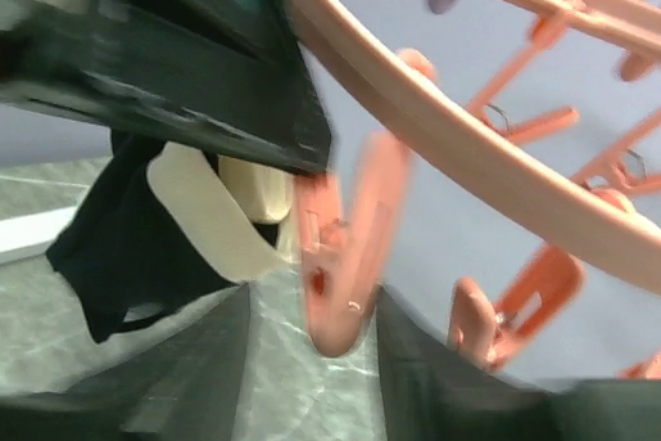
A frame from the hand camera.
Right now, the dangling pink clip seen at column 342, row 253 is 2.5 cm from the gripper tips.
